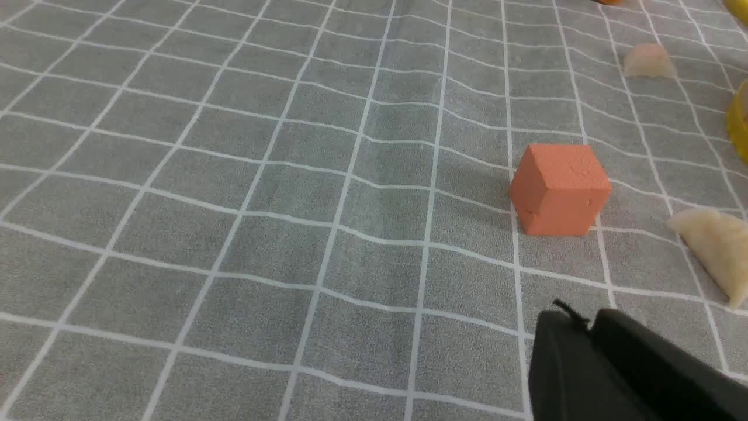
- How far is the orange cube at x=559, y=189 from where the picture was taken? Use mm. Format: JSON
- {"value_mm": 263}
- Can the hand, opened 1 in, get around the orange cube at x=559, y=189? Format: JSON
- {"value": false}
